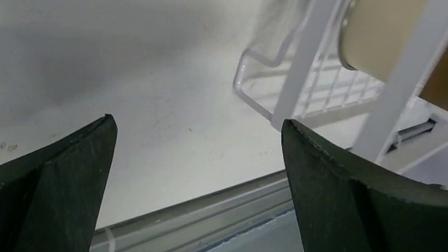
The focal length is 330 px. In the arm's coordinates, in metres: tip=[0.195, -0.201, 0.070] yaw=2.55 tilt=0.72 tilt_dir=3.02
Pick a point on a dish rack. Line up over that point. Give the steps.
Dish rack: at (301, 82)
Spot straight below the gripper: (137, 71)
Error right in the image ≈ 0.074 m
Error up in the image ≈ -0.007 m
Image right, in the arm's axes = (cos(yaw), sin(yaw)) = (cos(2.55), sin(2.55)) = (-0.830, 0.558)
Image up, in the arm's axes = (-sin(yaw), cos(yaw)) = (-0.558, -0.830)
Move = error right × image right + error up × image up = 0.074 × (-0.830, 0.558) + (-0.007) × (-0.558, -0.830) = (-0.058, 0.047) m
Target = tip + move = (0.195, -0.201) + (-0.058, 0.047) = (0.137, -0.154) m
Distance to move = √((-0.058)² + 0.047²) = 0.075 m
Already lined up (within 0.02 m)? 0.075 ≥ 0.02, so no
